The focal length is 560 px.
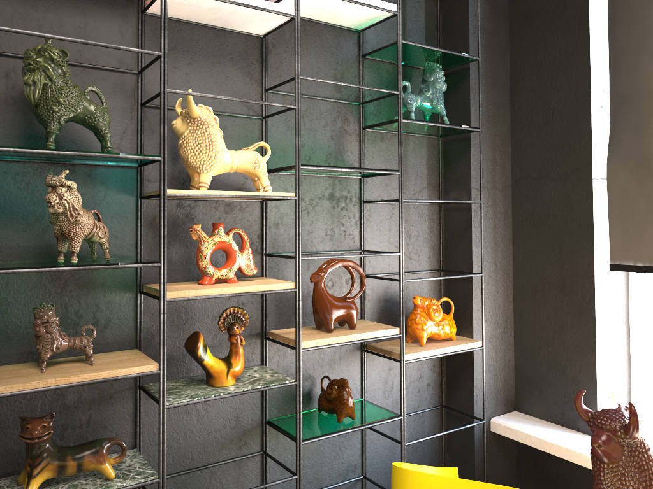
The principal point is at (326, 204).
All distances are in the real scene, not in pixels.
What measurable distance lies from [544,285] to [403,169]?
2.88 feet

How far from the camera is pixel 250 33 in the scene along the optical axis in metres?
2.27

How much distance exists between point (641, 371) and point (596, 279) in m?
0.52

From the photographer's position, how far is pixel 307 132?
95.3 inches

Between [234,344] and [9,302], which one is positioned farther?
[234,344]

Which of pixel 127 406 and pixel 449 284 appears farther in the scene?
pixel 449 284

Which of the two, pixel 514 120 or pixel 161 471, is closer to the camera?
pixel 161 471

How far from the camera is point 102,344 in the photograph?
194 cm

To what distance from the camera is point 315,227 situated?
2431 millimetres

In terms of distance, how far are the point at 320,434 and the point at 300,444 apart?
0.10 m

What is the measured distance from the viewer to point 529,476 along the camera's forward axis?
2764 mm

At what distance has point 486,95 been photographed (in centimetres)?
279

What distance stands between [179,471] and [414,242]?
1.42 m

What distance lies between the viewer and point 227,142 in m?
2.21

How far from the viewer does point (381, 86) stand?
265 centimetres

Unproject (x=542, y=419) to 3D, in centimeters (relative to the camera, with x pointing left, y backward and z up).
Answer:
(-104, -271, -104)

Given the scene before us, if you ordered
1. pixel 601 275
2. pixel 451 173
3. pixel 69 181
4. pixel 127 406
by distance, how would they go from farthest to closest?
1. pixel 451 173
2. pixel 601 275
3. pixel 127 406
4. pixel 69 181

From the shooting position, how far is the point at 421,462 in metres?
2.73

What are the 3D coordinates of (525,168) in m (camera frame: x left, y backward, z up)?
(-0.99, -2.81, 0.18)

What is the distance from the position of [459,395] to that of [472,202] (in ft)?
3.15

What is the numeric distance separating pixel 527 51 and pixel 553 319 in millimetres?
1316

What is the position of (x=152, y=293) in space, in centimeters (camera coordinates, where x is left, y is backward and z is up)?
(59, -192, -31)

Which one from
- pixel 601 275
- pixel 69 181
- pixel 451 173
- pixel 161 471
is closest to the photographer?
pixel 69 181
